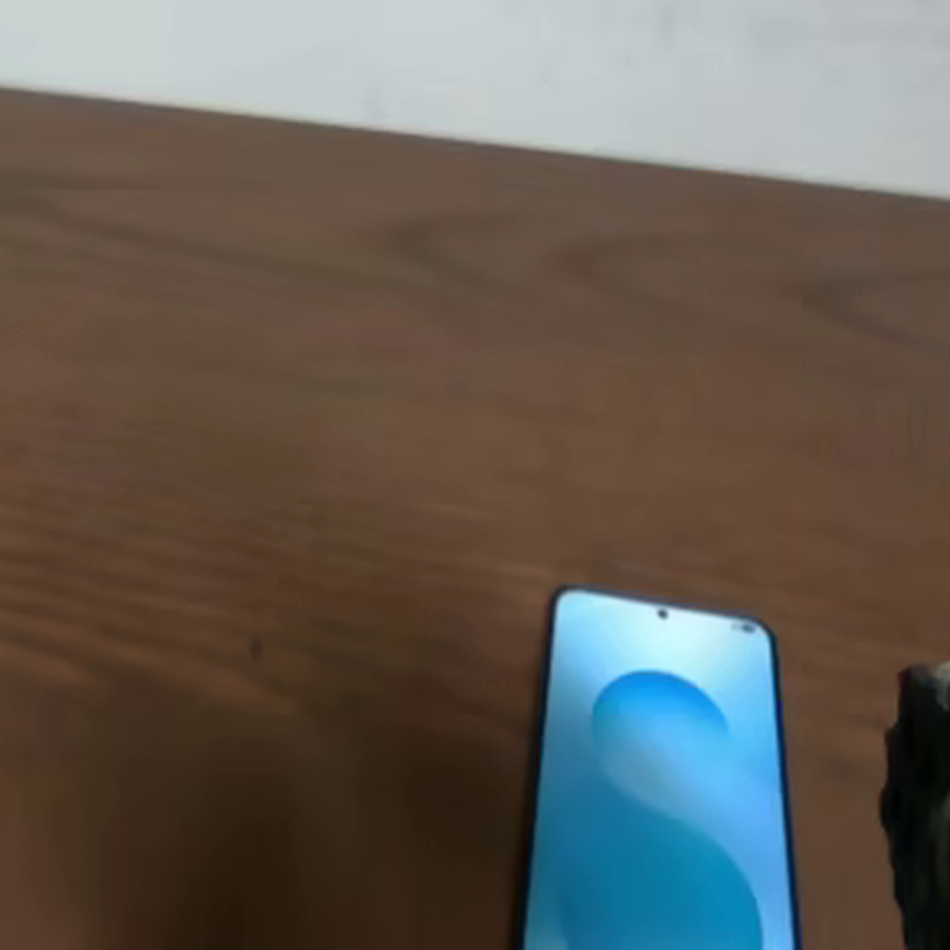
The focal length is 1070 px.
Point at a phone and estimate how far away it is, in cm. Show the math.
Location: (663, 787)
Edges: (538, 769), (784, 769)
Size in pixels = 784 - 538 = 246 px
Real size: about 7.4 cm
Distance = focal length * real size / size in pixels = 1070 * 7.4 / 246 = 32.2 cm
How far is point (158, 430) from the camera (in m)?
0.412
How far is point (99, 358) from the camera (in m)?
0.440
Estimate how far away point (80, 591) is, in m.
0.357
